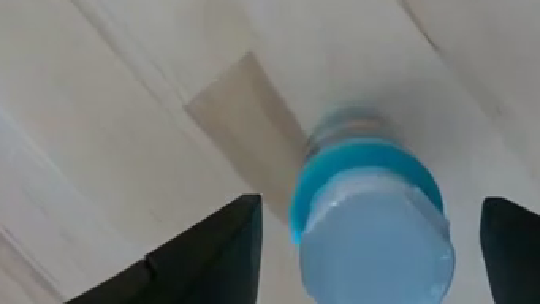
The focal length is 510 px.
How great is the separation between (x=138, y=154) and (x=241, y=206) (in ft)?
0.340

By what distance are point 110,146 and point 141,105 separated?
0.064 ft

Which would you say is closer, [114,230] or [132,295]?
[132,295]

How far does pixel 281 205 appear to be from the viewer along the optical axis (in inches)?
7.62

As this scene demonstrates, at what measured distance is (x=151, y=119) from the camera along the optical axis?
0.632ft

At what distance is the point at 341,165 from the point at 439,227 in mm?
32

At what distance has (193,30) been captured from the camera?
0.185 m

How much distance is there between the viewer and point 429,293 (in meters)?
0.088

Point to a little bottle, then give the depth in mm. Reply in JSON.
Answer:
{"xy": [366, 230], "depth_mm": 88}

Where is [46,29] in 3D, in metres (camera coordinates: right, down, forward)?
(-0.078, -0.044, 0.190)

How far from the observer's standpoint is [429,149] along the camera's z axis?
0.184 m

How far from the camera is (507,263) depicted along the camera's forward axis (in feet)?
0.292

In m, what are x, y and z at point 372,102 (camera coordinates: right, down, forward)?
(0.038, -0.018, 0.184)

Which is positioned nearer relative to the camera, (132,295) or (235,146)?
(132,295)

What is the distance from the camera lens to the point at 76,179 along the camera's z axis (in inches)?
7.85

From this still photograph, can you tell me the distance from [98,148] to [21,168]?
0.099 ft

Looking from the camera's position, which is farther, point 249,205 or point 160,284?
point 249,205

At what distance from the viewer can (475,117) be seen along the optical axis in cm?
18.1
